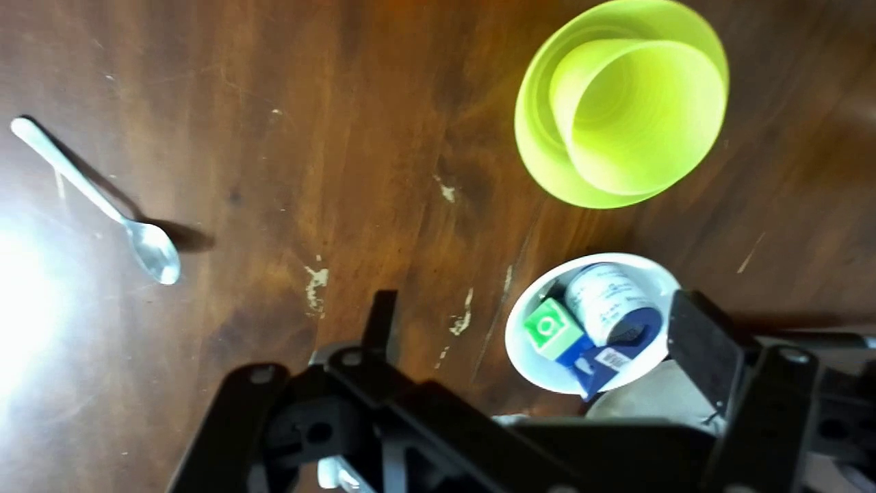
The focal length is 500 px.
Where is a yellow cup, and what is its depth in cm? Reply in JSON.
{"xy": [637, 87], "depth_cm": 31.4}
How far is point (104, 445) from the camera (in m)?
0.467
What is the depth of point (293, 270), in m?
0.382
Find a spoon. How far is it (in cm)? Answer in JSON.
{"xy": [153, 247], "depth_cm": 36.0}
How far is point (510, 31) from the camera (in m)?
0.305
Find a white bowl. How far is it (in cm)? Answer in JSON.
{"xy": [539, 370], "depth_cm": 39.6}
